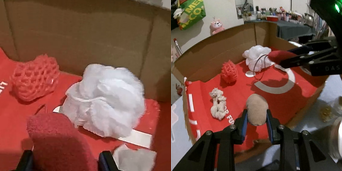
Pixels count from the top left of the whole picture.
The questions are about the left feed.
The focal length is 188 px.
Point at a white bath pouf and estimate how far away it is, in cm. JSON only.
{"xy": [107, 106], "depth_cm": 19.6}
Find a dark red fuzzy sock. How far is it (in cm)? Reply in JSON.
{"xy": [64, 163], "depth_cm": 10.3}
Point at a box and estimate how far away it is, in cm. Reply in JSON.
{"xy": [83, 20], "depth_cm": 22.0}
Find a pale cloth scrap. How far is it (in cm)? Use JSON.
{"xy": [134, 163], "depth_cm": 19.2}
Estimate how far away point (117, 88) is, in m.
0.192
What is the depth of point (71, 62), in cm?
28.3
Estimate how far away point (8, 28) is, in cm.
27.7
